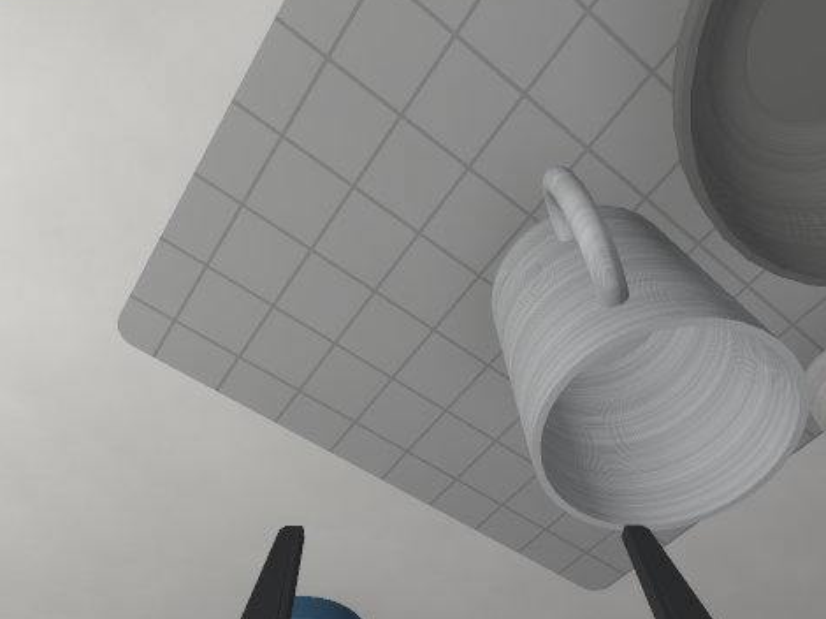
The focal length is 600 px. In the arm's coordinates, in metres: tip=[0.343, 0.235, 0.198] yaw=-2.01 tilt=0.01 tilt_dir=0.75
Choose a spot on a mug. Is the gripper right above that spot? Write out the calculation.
Mug: at (651, 394)
Going straight down, the gripper lands at: (434, 258)
Offset right in the picture: about 0.102 m
Offset up in the picture: about -0.049 m
Picture right, in the arm's axes = (cos(yaw), sin(yaw)) = (cos(-2.01), sin(-2.01)) = (-0.425, -0.905)
Picture up, in the arm's axes = (-sin(yaw), cos(yaw)) = (0.905, -0.425)
Move = offset right * picture right + offset up * picture up = 0.102 * (-0.425, -0.905) + (-0.049) * (0.905, -0.425) = (-0.088, -0.071) m
Target = tip + move = (0.343, 0.235) + (-0.088, -0.071) = (0.255, 0.164) m
Length of the move = sqrt((-0.088)^2 + (-0.071)^2) = 0.113 m
Lined up (within 0.02 m)? 0.113 >= 0.02, so no
